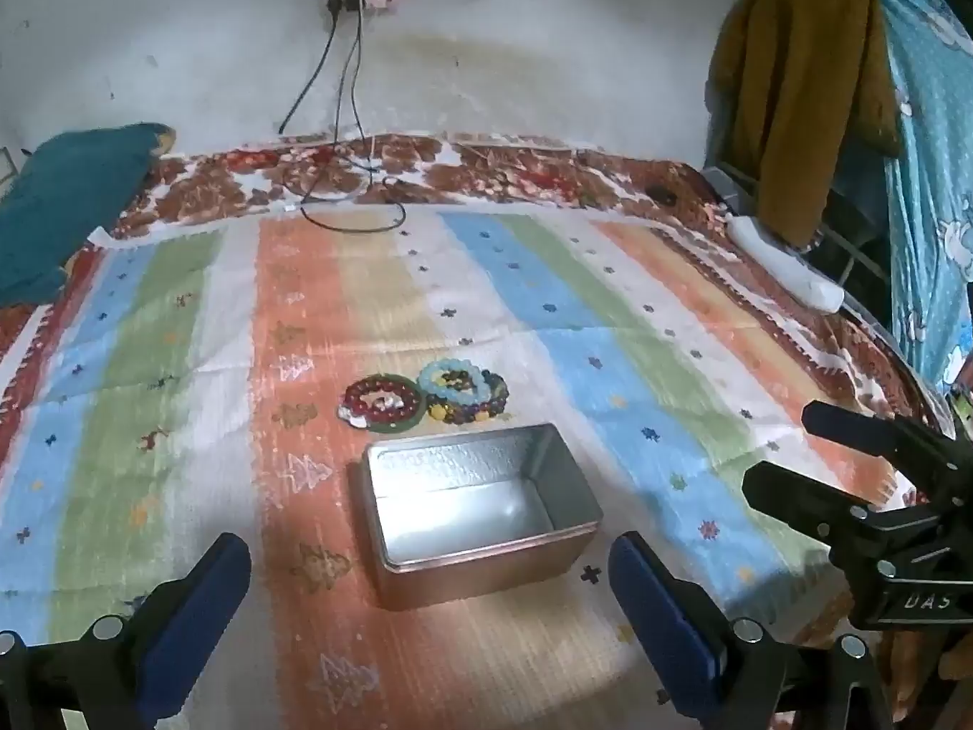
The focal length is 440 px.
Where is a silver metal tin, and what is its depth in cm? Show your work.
Location: (476, 513)
Opposite edges: (468, 432), (496, 590)
Apparent size = √((496 − 468)² + (590 − 432)²) = 160 px
Physical size ≈ 11.1 cm
Distance from the camera = focal length × physical size ÷ apparent size = 440 × 11.1 ÷ 160 = 30.5 cm
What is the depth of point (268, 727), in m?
0.198
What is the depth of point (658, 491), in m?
0.359
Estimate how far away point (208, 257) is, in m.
0.580
